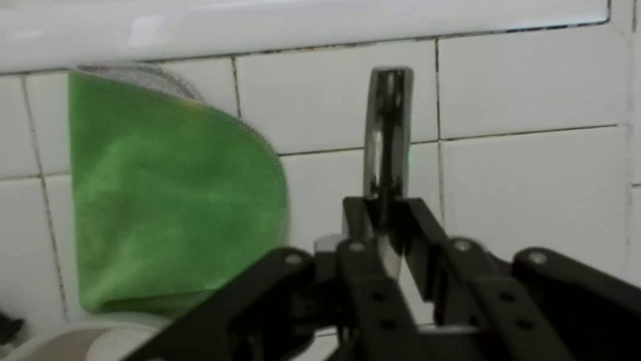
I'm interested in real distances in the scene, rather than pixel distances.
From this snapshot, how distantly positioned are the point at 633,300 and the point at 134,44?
23.5cm

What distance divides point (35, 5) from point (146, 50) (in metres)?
0.062

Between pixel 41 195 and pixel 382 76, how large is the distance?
0.199 m

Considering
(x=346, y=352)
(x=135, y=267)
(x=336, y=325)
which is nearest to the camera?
(x=346, y=352)

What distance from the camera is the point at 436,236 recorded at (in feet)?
0.453

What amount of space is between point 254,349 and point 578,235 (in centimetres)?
24.4

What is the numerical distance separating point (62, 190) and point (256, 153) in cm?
11.0

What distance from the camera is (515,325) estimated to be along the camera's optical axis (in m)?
0.090

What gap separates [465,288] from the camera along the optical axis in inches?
4.15

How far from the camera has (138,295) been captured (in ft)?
0.727

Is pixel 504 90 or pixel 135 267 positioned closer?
pixel 135 267

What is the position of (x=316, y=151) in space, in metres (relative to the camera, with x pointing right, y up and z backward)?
(-0.002, 0.016, -0.253)

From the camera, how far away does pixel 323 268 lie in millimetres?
126

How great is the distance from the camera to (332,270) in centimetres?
12.5

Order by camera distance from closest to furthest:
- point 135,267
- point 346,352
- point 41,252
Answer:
point 346,352, point 135,267, point 41,252

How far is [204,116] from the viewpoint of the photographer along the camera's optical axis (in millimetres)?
233

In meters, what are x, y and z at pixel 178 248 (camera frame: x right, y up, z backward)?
(-0.072, -0.035, -0.223)

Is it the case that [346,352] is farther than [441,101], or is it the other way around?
[441,101]

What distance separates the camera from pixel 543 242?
27.4 centimetres

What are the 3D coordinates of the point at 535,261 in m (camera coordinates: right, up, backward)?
(0.057, -0.021, -0.120)

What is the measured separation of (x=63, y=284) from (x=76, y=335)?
43 millimetres

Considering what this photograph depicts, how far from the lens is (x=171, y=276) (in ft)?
0.728

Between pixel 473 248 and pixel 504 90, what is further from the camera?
pixel 504 90
